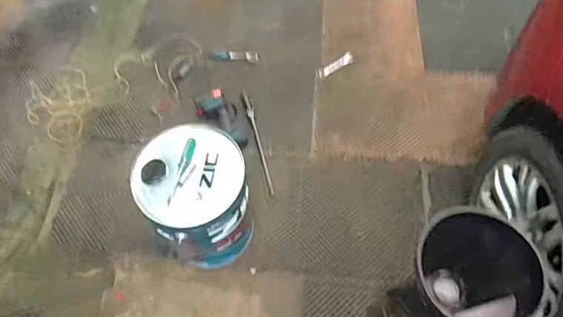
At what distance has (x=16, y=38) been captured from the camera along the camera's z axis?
1.808 m

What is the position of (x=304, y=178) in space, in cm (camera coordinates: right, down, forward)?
(8.0, 7.1, 153.6)

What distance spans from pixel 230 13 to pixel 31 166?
1040 mm

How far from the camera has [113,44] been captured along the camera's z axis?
5.918 ft

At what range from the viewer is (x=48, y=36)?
5.960 feet

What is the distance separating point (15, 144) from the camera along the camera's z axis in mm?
1583

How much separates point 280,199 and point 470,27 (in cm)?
117.4

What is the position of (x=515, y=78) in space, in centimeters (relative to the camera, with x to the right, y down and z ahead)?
(63.8, -22.1, 121.9)

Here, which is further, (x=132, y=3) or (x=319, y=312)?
(x=132, y=3)

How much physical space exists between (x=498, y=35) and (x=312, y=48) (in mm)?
782

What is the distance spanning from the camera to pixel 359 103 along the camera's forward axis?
168.6 cm

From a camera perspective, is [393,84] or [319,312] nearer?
[319,312]

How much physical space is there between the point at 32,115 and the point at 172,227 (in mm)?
975

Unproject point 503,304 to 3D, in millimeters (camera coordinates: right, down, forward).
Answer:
(236, 155, 486)

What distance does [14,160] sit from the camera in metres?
1.556

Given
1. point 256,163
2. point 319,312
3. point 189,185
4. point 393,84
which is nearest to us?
point 189,185

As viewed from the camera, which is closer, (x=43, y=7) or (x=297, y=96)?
(x=297, y=96)

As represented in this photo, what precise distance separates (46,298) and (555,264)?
4.531 ft

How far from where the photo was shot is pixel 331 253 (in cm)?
138.1

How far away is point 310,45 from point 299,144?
491 mm

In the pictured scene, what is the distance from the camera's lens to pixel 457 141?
1544 mm

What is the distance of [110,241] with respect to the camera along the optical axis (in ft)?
4.656

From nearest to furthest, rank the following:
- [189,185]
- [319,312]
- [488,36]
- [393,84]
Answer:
1. [189,185]
2. [319,312]
3. [393,84]
4. [488,36]
